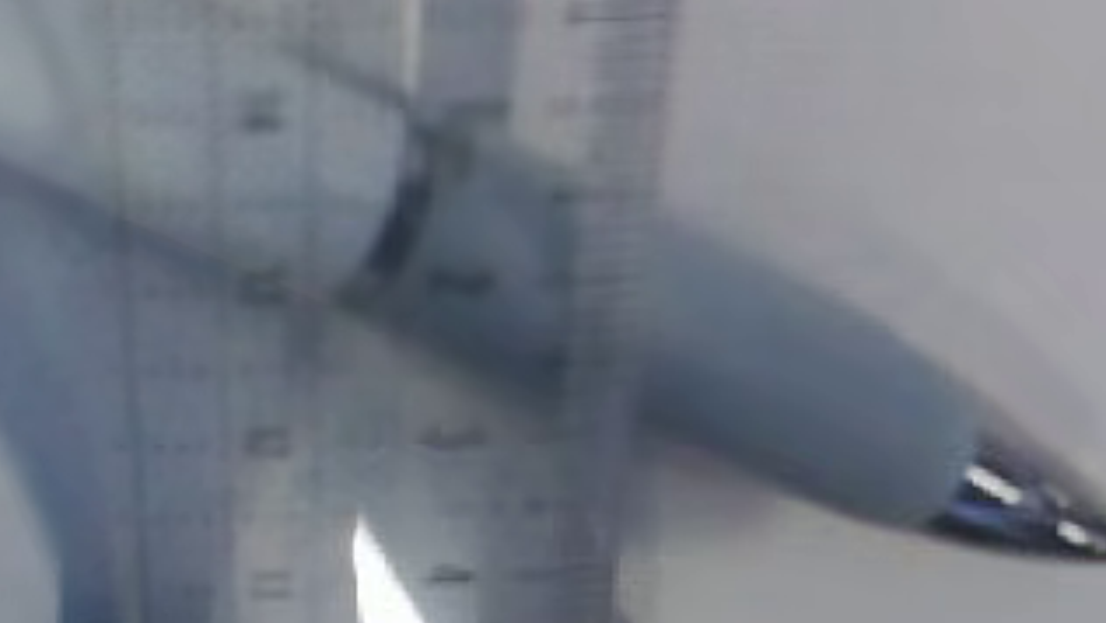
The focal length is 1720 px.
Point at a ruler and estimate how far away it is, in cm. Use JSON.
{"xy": [365, 530], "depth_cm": 10.0}
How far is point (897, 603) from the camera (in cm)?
11.5
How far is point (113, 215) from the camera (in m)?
0.089
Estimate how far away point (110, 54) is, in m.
0.084
